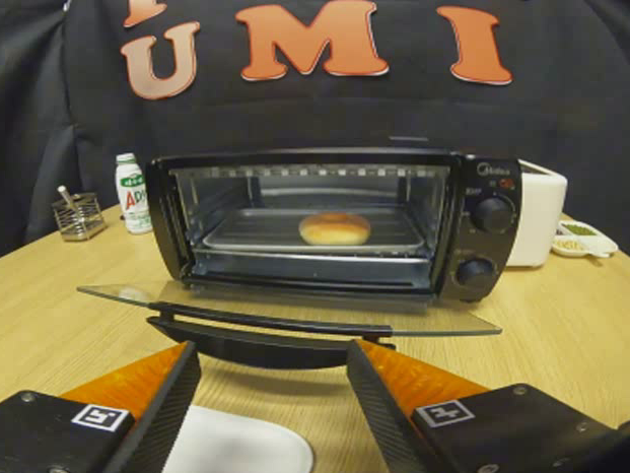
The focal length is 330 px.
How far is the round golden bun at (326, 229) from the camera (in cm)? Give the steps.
Actual span: about 8.1 cm
Endpoints: (298, 229), (370, 229)
Apparent span = 370 - 298 = 72 px
Depth = focal length * actual span / apparent span = 330 * 8.1 / 72 = 37.1 cm
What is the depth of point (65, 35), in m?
0.850
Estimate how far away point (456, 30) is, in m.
0.577
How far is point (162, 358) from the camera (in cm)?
12.8
